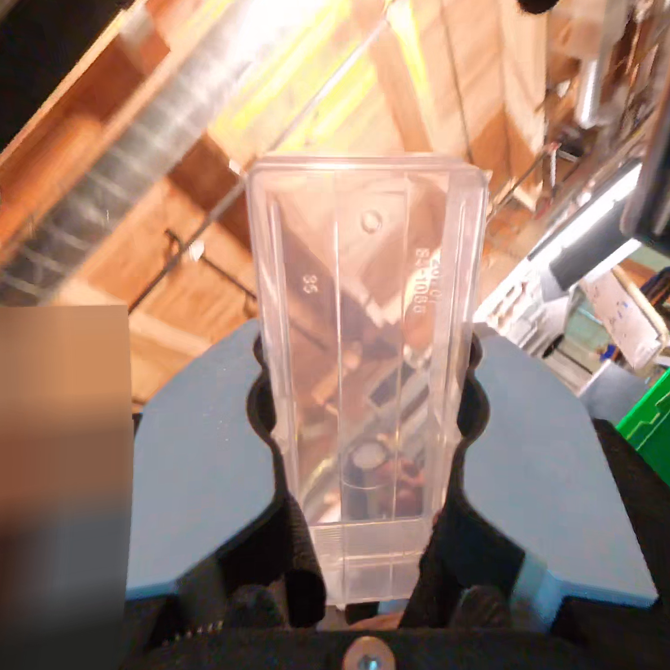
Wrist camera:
I'd like to know the distance between pixel (178,308) and pixel (605,439). In inches, please. Reply in plain English.
Approximately 140.6 inches.

So how far away from us is pixel (391,360) in this picture? In inches, please. Reply in plain English.
Depth: 4.6 inches.

Is pixel (605,439) farther from the camera than pixel (155,190), or is it the other way around? Reply in plain English.
Pixel (155,190).

Could you check which is nearer to the camera, pixel (638,471) or pixel (178,308)? Reply in plain English.
Should be pixel (638,471).

What's the spatial distance between pixel (8,161) and pixel (155,190)? In inches, please. Reply in plain English.
About 29.7 inches apart.

Looking at this photo, would you say pixel (525,612) is nearer to the camera than pixel (8,161)? (Y/N)
Y

How far is pixel (525,612) away from pixel (391,360)? In inches, please. Reply in plain English.
Estimated: 2.5 inches.

